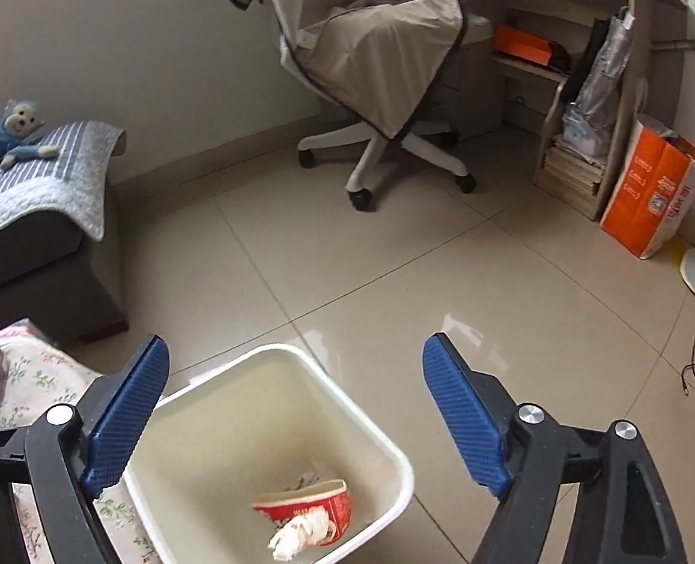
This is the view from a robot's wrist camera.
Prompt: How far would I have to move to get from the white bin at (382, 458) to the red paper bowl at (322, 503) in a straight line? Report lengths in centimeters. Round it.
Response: 14 cm.

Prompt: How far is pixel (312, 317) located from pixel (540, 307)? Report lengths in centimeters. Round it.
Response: 49 cm.

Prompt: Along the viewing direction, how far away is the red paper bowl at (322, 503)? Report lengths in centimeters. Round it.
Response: 39 cm.

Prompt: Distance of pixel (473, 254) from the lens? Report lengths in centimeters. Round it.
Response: 85 cm.

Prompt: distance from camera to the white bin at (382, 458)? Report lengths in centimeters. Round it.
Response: 31 cm.

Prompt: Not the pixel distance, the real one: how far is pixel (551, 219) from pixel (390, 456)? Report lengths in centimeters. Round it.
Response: 89 cm.

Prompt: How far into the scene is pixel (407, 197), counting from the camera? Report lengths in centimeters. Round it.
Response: 102 cm.

